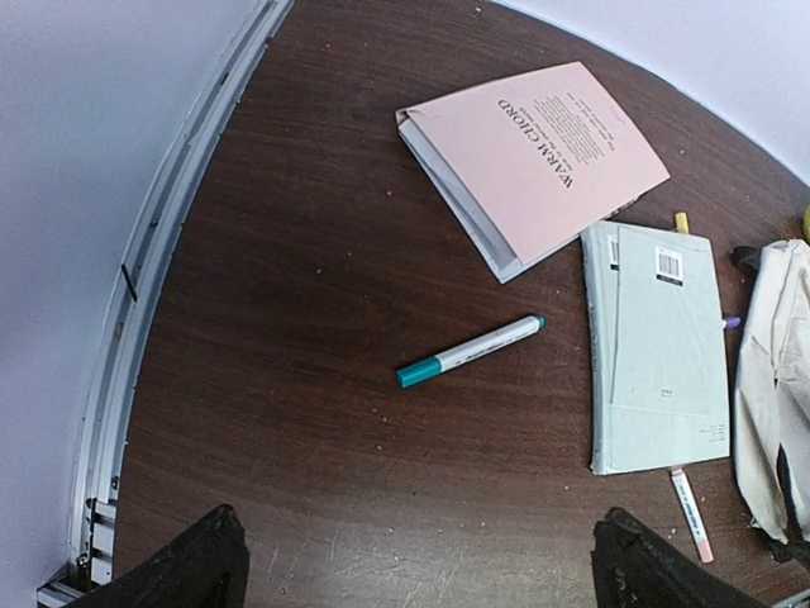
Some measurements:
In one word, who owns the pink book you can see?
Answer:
Unknown
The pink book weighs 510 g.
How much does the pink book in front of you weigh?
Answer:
The pink book weighs 510 g.
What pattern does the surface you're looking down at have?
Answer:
It has a dark brown wood-grain pattern.
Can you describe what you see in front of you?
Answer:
I see a dark brown wood-look surface with a pink-covered book, a pale grey-green item with a barcode, and a teal-capped marker lying in the open. A few other coloured pen ends stick out around the grey-green item, and some whitish fabric is at the right edge. My two dark gripper fingers show at the bottom.
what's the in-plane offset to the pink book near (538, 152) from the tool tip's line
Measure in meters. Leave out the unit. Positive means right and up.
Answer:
[0.097, 0.077]
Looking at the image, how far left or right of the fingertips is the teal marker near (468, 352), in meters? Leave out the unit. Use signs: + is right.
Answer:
0.035
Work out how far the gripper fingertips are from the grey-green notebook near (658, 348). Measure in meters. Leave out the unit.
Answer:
0.312
